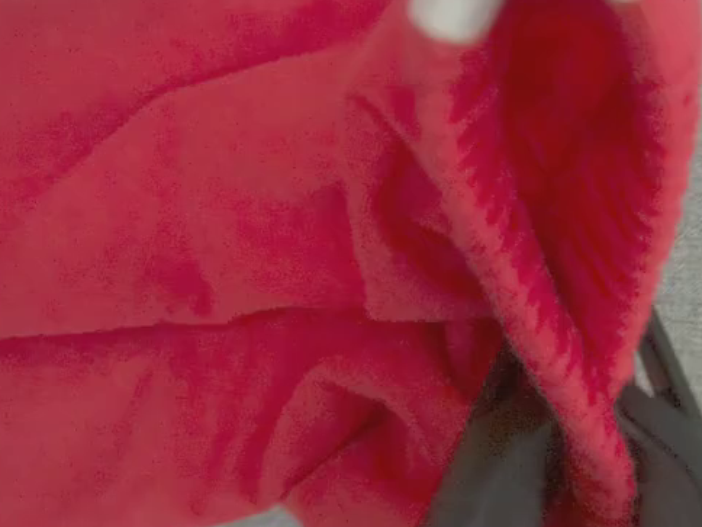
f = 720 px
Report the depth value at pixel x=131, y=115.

15.5 centimetres

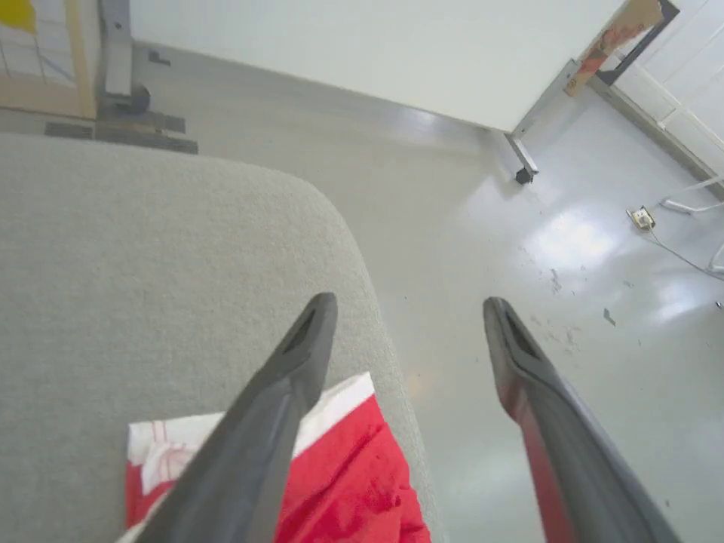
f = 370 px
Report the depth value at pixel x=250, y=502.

6.2 centimetres

